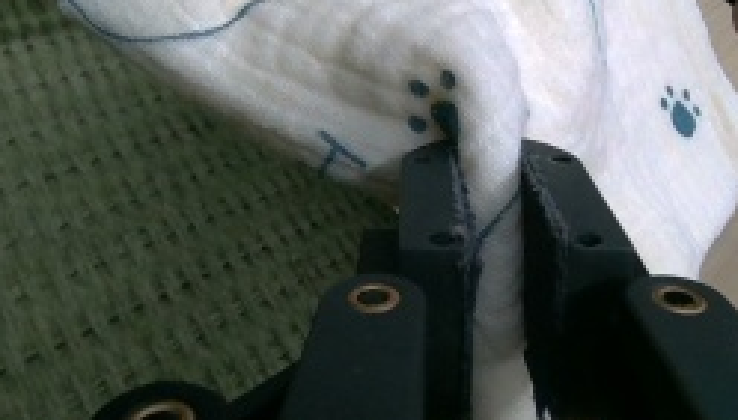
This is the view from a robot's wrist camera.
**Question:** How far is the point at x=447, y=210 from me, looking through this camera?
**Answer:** about 3.3 inches

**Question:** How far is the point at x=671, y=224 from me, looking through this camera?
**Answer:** about 6.2 inches

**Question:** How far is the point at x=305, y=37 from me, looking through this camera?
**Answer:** about 3.9 inches

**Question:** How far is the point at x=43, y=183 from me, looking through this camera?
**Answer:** about 11.9 inches

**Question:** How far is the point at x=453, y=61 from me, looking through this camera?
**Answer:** about 3.8 inches

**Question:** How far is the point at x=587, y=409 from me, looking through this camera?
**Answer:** about 3.2 inches

